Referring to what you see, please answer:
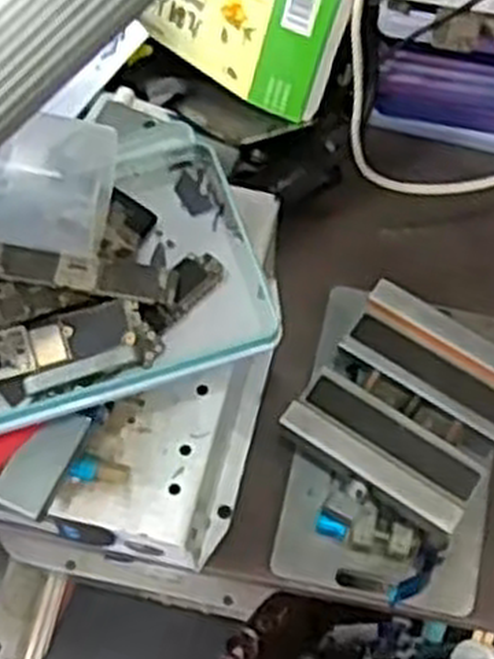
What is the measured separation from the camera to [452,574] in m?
0.52

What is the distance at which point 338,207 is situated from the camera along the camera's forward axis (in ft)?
2.06

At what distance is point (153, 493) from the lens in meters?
0.46

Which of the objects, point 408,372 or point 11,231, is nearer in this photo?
point 11,231

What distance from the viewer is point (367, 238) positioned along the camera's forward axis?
624 mm

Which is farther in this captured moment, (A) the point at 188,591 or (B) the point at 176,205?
(A) the point at 188,591

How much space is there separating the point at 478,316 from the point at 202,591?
290 millimetres

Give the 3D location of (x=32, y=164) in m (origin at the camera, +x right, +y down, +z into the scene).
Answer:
(-0.091, -0.070, 0.426)

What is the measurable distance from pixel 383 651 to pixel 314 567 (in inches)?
6.19

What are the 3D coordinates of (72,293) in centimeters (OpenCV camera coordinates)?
(-7.1, -1.5, 40.4)

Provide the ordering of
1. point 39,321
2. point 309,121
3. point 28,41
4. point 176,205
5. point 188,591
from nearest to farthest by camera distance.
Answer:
1. point 28,41
2. point 39,321
3. point 176,205
4. point 309,121
5. point 188,591

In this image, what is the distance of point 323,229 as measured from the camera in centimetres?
62.0

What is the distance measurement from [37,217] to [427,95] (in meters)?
0.30

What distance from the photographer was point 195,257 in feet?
1.42

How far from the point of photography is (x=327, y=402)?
1.675 ft

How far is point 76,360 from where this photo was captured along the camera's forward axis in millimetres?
399

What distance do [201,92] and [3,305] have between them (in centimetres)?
25.9

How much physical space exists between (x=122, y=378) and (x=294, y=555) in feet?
0.58

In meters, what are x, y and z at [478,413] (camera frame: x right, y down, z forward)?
(0.120, 0.044, 0.510)

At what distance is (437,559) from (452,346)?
0.11 metres

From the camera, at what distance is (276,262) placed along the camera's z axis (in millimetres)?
595

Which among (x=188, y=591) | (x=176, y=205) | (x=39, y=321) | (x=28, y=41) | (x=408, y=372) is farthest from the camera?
(x=188, y=591)

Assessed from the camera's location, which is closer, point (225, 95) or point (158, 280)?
point (158, 280)
